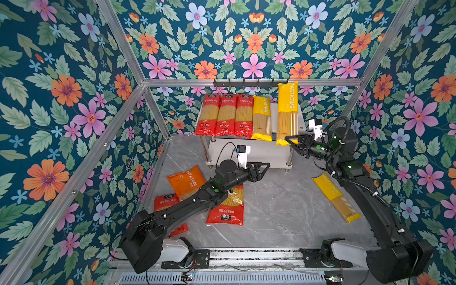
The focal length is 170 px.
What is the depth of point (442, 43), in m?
0.58
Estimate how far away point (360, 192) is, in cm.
48.0
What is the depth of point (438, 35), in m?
0.60
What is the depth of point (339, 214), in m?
0.88
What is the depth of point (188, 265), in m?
0.73
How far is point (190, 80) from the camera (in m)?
0.95
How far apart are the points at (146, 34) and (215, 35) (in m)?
0.31
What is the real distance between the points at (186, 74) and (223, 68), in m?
0.20
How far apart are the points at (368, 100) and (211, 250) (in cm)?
110.2
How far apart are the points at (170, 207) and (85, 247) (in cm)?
44.7
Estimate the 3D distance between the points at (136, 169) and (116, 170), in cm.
14.4
